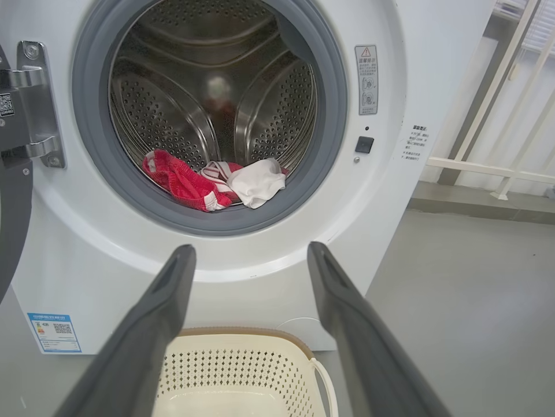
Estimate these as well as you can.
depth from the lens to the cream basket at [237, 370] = 20 inches
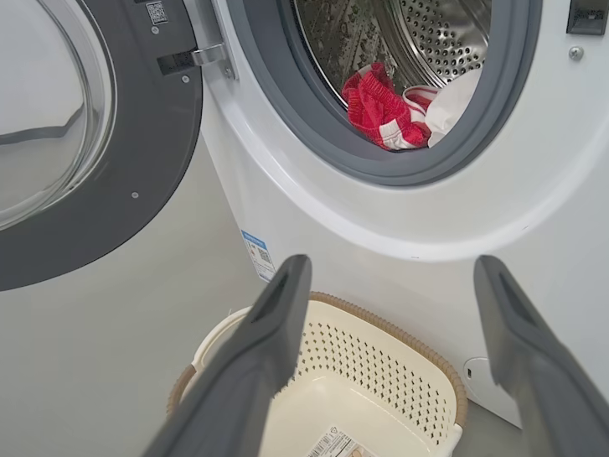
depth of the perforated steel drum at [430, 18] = 27 inches
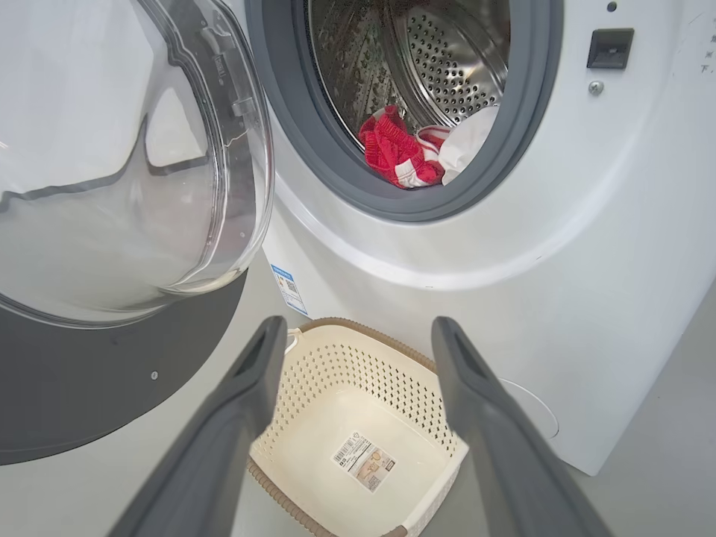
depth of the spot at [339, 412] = 23 inches
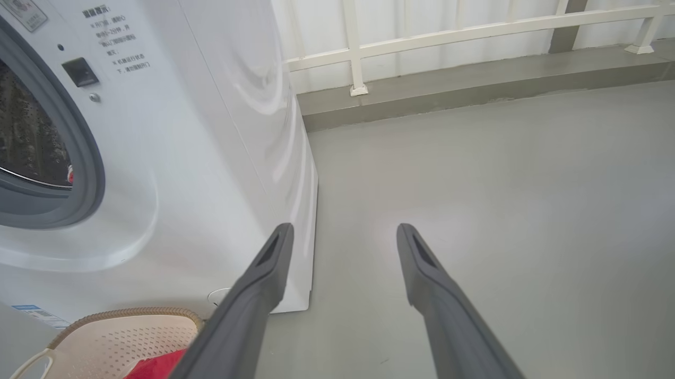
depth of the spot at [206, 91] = 10 inches
